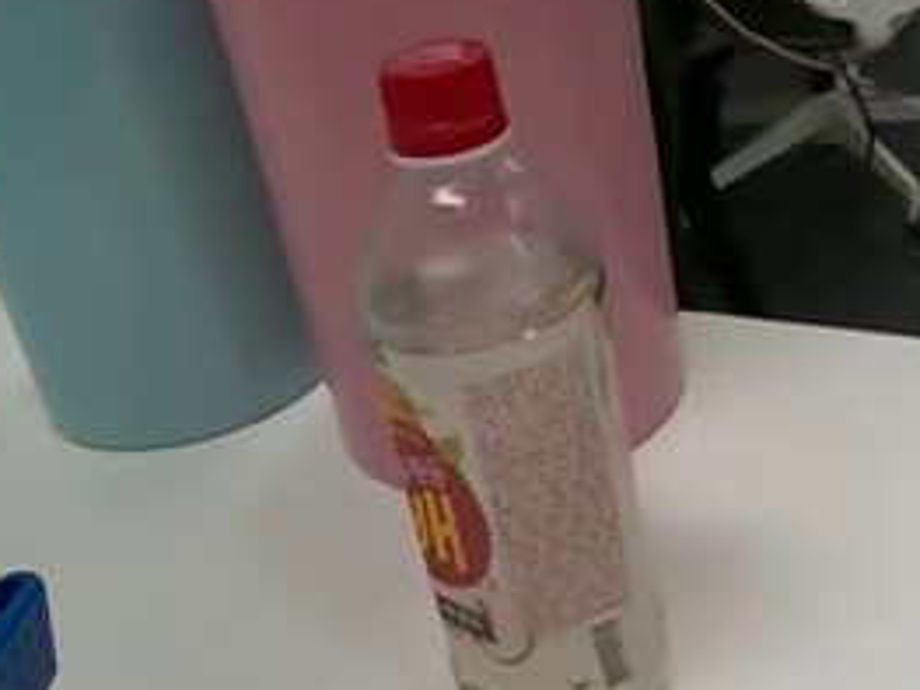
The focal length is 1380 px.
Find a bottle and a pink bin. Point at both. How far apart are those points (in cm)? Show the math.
Bottle: at (508, 425), depth: about 36.1 cm
Pink bin: at (540, 26), depth: about 45.8 cm
Gap across the image: about 11.8 cm
Depth gap = 45.8 - 36.1 = 9.7 cm
Straight-line distance = sqrt(gap across the image^2 + depth gap^2) = sqrt(11.8^2 + 9.7^2) = 15.3 cm
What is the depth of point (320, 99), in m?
0.46
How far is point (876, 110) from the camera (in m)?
2.74
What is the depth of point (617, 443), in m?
0.39
